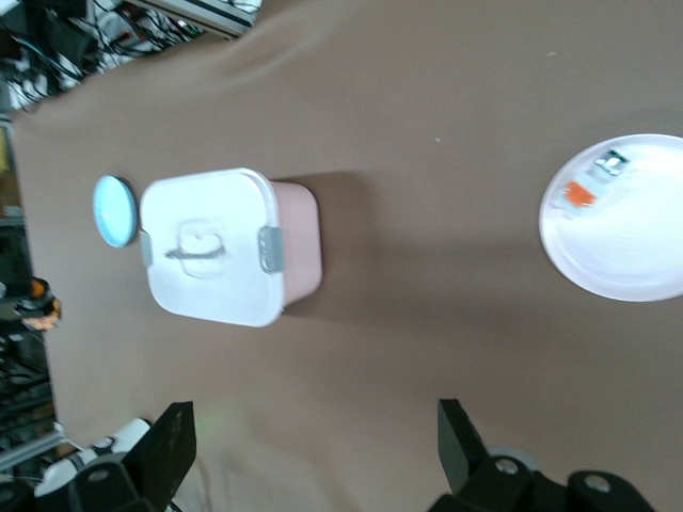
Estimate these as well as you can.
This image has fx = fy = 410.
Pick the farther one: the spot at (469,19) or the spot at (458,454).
The spot at (469,19), I'd say.

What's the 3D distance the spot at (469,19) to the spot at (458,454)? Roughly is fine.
I get 57 cm.

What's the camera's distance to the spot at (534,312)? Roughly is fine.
Close to 54 cm.

